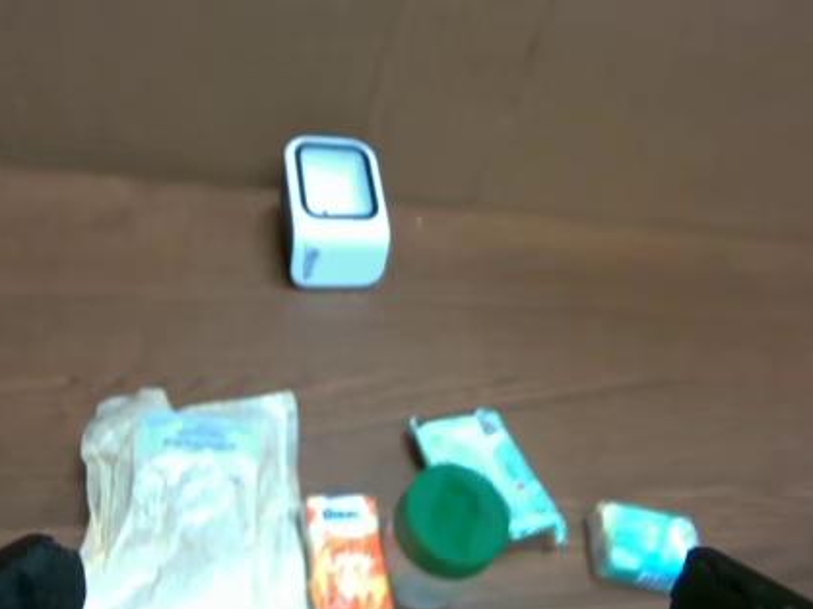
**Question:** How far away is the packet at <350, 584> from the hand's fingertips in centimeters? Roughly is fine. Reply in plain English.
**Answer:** Around 31 cm, I'd say.

